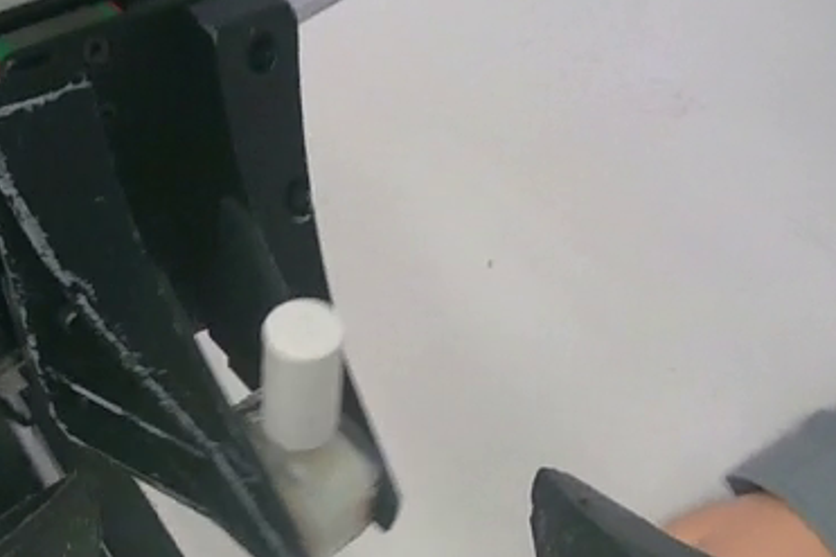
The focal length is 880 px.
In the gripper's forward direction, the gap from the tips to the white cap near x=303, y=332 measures 3 centimeters.
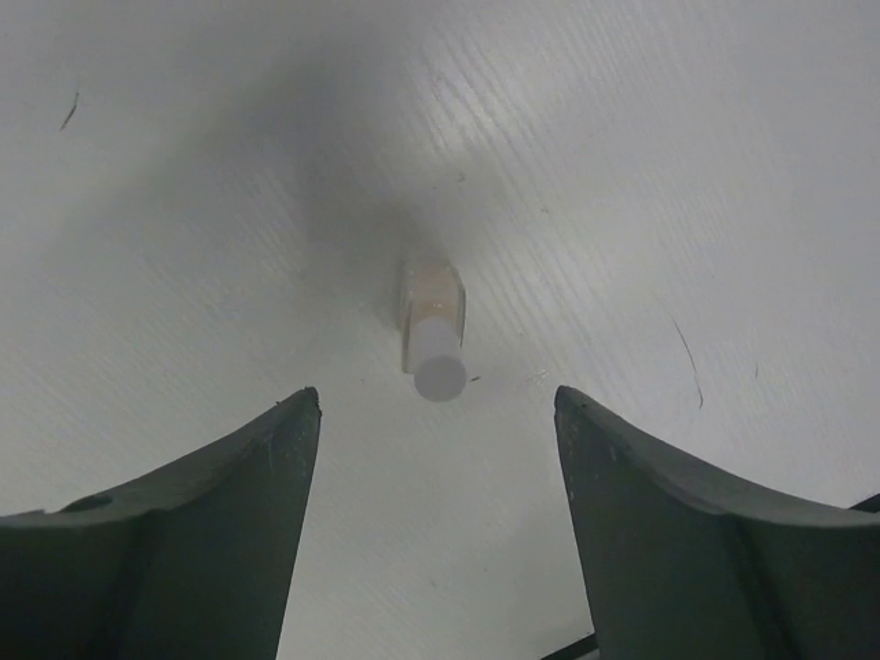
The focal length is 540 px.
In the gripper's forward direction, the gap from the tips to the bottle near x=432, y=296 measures 5 centimeters.
